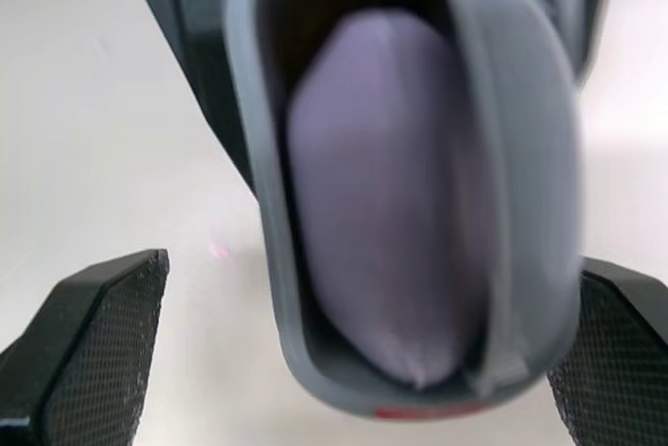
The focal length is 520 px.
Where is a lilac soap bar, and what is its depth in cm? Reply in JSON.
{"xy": [386, 162], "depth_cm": 5.7}
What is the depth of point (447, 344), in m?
0.060
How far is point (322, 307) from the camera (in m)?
0.066
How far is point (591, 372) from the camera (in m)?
0.077
